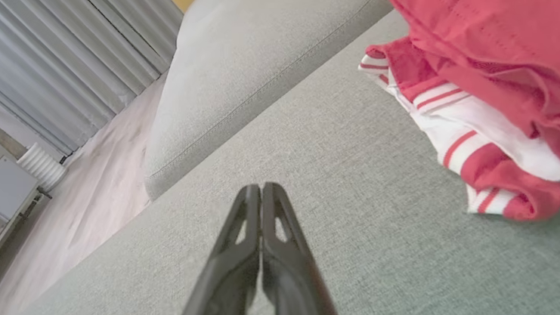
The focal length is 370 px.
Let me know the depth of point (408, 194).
0.20 metres
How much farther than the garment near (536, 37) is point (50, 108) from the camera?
3.40 metres
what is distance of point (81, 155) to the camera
3.29 metres
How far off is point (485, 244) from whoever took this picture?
0.16 metres
